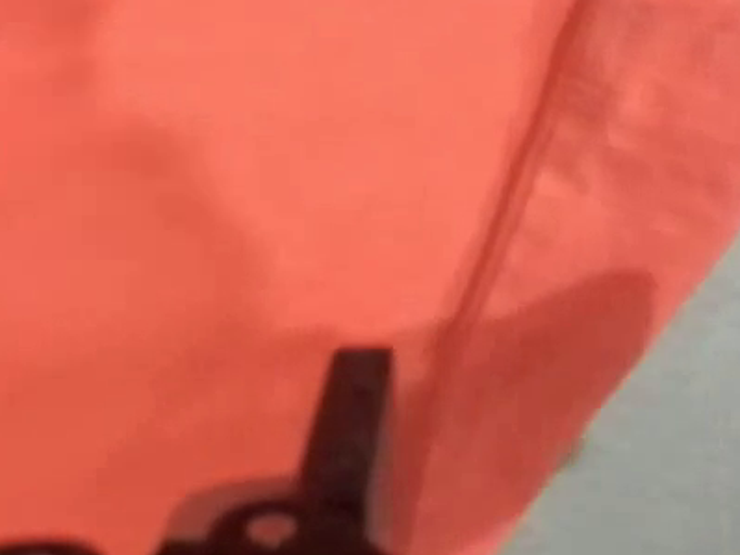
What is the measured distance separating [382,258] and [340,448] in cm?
11.5

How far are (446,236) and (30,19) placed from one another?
80 mm

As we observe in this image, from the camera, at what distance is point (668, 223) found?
0.808 feet

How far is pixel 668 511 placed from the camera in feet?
0.882

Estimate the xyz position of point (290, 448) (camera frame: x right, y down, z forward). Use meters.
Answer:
(-0.014, 0.031, 0.255)

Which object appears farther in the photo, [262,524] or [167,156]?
[167,156]

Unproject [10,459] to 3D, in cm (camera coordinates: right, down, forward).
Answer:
(-6.3, 3.2, 25.0)

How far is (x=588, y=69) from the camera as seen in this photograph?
0.237 m

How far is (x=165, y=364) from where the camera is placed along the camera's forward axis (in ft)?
0.812

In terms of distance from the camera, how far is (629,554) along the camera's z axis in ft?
0.890

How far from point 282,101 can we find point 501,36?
4.0 cm

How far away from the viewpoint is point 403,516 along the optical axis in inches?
10.17

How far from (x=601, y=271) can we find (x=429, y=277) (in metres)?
0.032

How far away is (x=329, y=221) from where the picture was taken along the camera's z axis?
242 mm

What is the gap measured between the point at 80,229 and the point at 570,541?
0.366 ft

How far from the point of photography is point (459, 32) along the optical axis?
234 millimetres

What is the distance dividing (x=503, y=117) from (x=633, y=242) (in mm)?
34

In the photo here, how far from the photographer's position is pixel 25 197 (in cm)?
23.5

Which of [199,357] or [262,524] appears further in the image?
[199,357]

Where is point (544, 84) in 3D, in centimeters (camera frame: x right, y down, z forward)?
(3.1, -3.4, 23.8)
